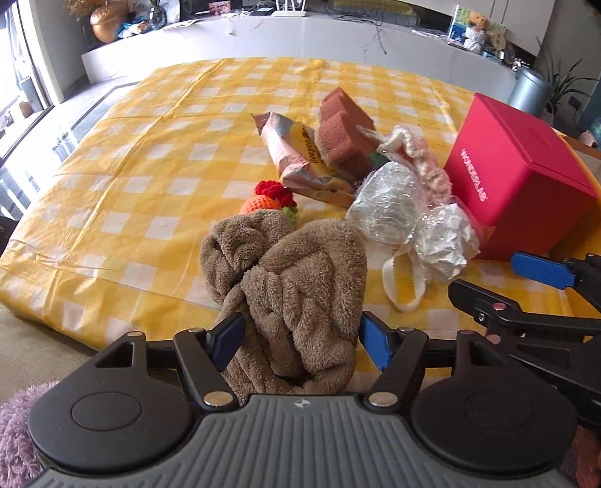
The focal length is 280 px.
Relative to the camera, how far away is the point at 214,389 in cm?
6.4

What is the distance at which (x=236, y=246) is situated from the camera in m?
0.16

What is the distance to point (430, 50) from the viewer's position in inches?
45.79

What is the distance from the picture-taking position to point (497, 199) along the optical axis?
17.6 centimetres

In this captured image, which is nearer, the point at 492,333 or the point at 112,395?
the point at 112,395

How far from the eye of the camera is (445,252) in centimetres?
18.1

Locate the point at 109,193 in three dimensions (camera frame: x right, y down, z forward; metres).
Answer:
(-0.216, -0.065, 0.258)

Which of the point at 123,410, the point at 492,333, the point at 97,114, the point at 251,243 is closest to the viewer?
the point at 123,410

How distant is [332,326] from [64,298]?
0.24 m

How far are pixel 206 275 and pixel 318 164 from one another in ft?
0.44

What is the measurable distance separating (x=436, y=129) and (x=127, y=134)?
441 millimetres

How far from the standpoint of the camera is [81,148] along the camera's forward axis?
1.015 feet

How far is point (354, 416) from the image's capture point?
56 millimetres

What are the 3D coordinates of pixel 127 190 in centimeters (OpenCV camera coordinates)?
(-19.1, -6.6, 26.0)

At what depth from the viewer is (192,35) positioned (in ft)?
3.95

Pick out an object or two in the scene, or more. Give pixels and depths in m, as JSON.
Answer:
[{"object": "bench", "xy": [123, 180], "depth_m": 0.268}, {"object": "foil snack packet", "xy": [296, 157], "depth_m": 0.218}, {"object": "brown fleece towel", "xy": [289, 285], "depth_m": 0.144}, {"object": "brown sponge", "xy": [345, 131], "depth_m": 0.211}]

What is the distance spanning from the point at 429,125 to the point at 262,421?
1.348ft

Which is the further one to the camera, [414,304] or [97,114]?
[97,114]
